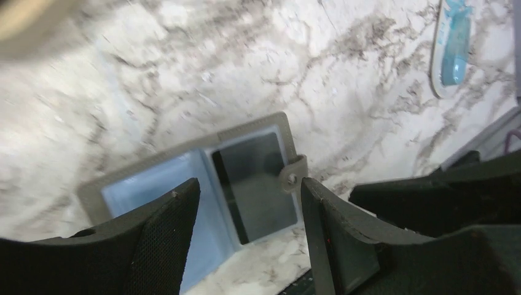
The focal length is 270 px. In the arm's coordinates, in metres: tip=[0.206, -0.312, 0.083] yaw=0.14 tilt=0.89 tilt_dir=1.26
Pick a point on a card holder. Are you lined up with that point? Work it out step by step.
Card holder: at (244, 163)
Going straight down, the gripper lands at: (214, 167)
Offset right in the picture ≈ 0.023 m
Offset up in the picture ≈ 0.002 m
Picture right, in the arm's axes = (cos(yaw), sin(yaw)) = (cos(0.14), sin(0.14)) = (0.990, 0.140)
Picture up, in the arm's axes = (-sin(yaw), cos(yaw)) = (-0.140, 0.990)
Move = offset right × picture right + offset up × picture up = 0.023 × (0.990, 0.140) + 0.002 × (-0.140, 0.990) = (0.022, 0.005) m
Goal = tip + move = (0.206, -0.312) + (0.022, 0.005) = (0.228, -0.307) m
Length of the move = √(0.022² + 0.005²) = 0.023 m
Lined up (within 0.02 m)? 0.023 ≥ 0.02, so no
